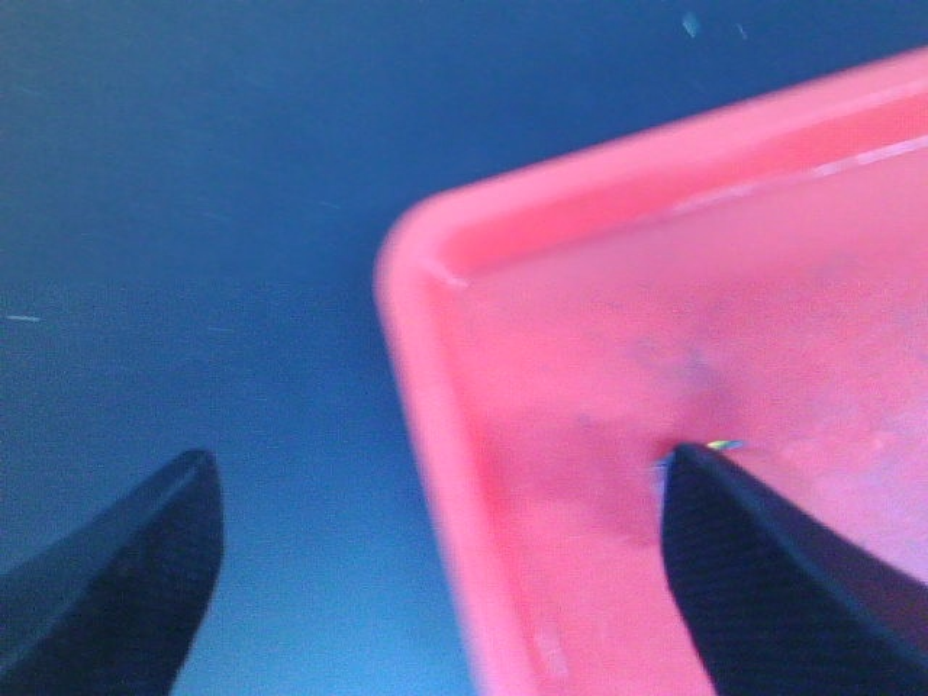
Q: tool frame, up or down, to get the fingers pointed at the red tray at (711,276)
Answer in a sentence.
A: To aim directly at the red tray at (711,276), the end effector must shift, in its own frame, down.
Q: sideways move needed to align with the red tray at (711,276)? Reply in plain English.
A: Roughly 11.2 cm to the right for the red tray at (711,276).
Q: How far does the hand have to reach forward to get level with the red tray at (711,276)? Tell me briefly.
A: Roughly 18.3 cm ahead of the tips.
